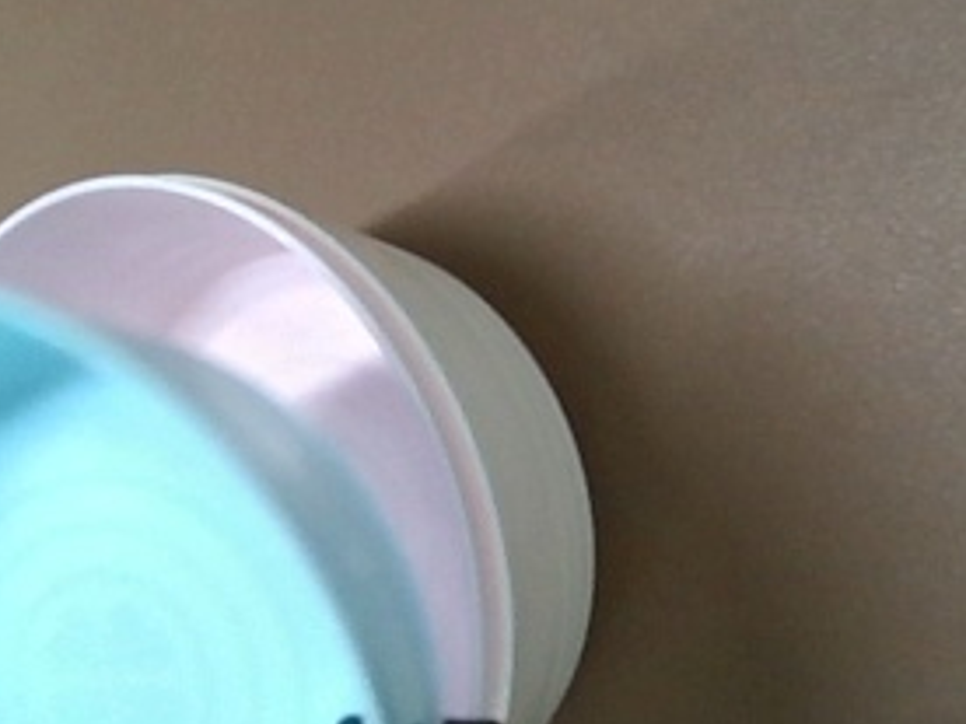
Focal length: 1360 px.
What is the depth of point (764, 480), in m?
0.20
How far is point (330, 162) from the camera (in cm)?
24.9
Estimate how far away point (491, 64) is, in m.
0.23
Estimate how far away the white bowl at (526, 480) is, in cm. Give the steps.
Real size: about 10.3 cm
Opposite edges: (98, 178), (590, 620)
Size in pixels = sqrt((590 - 98)^2 + (620 - 178)^2) = 661 px
Distance from the camera = focal length * real size / size in pixels = 1360 * 10.3 / 661 = 21.2 cm
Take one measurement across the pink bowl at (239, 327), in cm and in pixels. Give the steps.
Real size: about 10.2 cm
Opposite edges: (103, 179), (586, 620)
Size in pixels = sqrt((586 - 103)^2 + (620 - 179)^2) = 654 px
